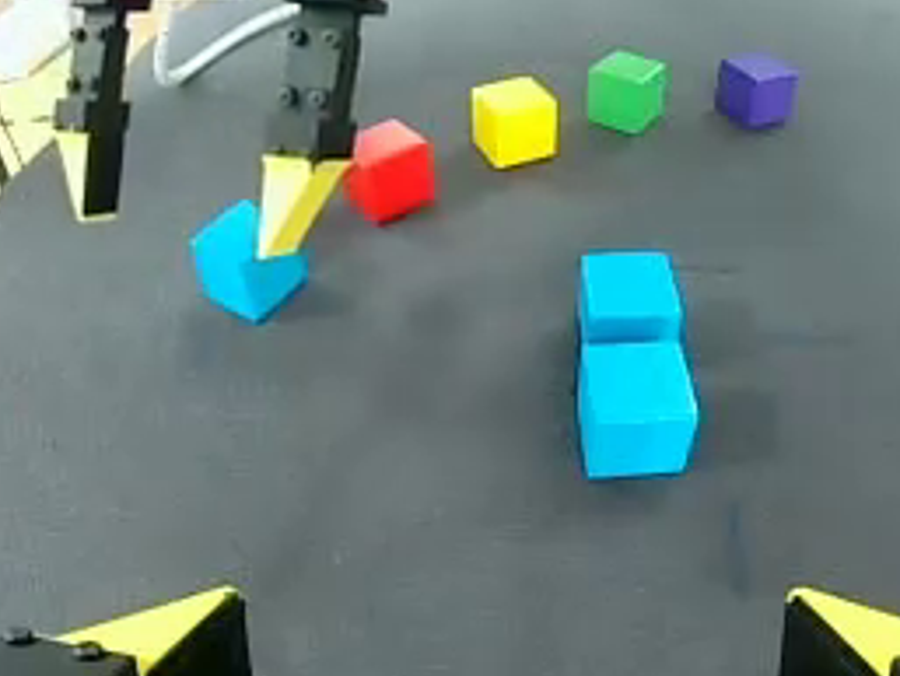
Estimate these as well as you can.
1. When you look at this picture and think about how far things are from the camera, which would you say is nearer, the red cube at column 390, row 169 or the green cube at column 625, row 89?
the red cube
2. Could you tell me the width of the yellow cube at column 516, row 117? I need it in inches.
1.6 in
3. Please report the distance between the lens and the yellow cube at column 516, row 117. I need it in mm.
326 mm
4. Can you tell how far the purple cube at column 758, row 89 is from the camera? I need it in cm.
35.6 cm
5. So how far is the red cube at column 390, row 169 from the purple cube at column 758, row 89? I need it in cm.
19.3 cm
